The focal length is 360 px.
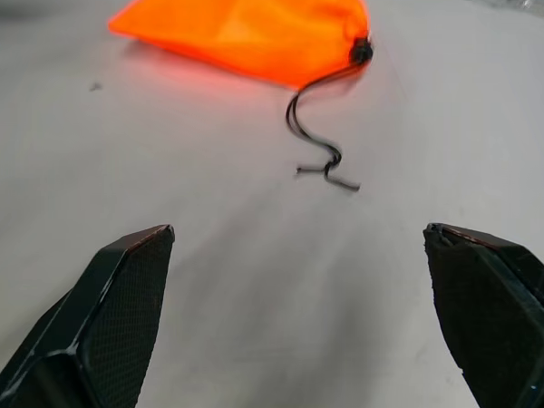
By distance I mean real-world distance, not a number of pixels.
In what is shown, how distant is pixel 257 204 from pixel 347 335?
86mm

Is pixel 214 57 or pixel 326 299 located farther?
pixel 214 57

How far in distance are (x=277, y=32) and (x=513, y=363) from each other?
0.850ft

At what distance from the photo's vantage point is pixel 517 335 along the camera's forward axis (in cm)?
6.3

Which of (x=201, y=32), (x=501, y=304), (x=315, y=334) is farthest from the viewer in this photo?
(x=201, y=32)

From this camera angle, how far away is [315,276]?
17.7 cm

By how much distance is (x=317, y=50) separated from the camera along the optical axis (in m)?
0.272

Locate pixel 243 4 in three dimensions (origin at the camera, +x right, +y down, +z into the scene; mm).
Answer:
(-21, -150, 266)

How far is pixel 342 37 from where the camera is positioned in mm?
278

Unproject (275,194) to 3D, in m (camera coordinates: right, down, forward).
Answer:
(0.002, -0.005, 0.212)

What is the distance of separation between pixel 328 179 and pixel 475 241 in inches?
5.76

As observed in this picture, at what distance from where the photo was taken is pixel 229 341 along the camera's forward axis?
14.4 centimetres

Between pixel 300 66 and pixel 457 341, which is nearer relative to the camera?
pixel 457 341

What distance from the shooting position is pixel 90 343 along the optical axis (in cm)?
5.7

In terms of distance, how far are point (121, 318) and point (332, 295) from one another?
0.393ft

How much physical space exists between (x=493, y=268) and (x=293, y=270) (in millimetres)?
115

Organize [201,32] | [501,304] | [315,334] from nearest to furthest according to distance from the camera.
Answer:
[501,304] → [315,334] → [201,32]

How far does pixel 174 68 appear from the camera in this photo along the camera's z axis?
0.271m

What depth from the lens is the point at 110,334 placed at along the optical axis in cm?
6.3

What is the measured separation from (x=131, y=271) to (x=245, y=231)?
120mm

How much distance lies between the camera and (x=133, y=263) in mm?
74

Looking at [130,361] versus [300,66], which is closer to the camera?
[130,361]

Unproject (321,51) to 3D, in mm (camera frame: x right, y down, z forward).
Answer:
(38, -117, 273)
